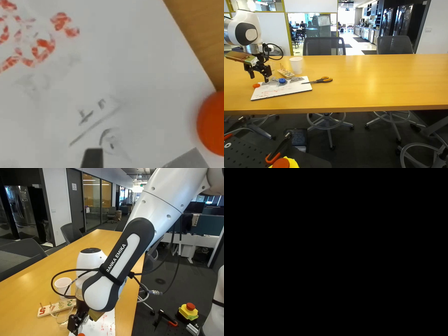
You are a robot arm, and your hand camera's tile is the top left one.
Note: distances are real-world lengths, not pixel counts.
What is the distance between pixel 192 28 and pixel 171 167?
0.08 m

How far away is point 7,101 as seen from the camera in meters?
0.18

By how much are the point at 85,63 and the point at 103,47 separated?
0.01 metres

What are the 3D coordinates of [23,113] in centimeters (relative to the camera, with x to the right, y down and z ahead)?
(-4.4, 1.5, 18.8)

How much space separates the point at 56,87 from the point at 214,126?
8.4 centimetres

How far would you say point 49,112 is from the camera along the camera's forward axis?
18.9cm

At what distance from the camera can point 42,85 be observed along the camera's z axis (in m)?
0.18

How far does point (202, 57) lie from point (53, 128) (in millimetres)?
86

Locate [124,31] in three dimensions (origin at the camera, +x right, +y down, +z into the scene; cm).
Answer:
(0.6, -2.5, 18.2)

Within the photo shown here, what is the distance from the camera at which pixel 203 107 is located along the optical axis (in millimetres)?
194

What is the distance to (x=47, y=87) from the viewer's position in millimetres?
186

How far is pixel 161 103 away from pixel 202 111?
23mm

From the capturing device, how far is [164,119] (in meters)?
0.20

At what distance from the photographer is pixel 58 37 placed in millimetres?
179

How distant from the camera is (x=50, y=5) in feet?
0.57

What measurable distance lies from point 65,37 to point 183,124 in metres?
0.08

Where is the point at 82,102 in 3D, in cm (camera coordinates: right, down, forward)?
(-1.5, 1.0, 19.0)

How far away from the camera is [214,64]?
0.19 m
